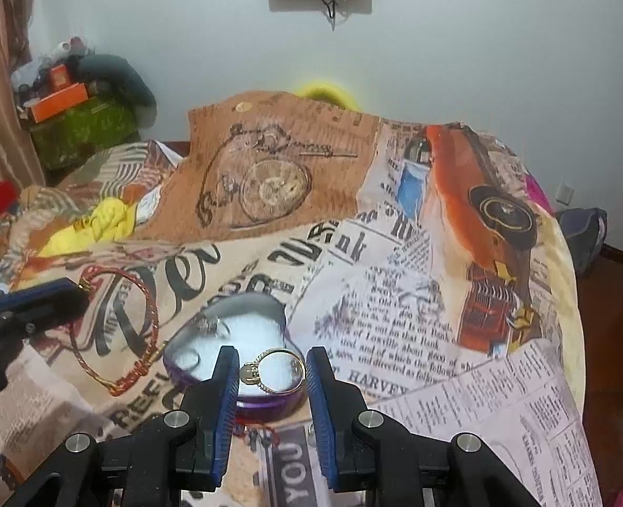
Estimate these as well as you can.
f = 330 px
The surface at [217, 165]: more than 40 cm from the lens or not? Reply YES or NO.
YES

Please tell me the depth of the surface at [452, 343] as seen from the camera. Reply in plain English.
It's roughly 25.5 cm from the lens.

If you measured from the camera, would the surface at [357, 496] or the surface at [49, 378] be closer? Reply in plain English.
That's the surface at [357, 496].

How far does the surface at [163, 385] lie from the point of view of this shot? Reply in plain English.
About 21.5 cm.

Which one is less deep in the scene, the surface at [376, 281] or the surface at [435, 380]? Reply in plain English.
It looks like the surface at [435, 380] is nearer.

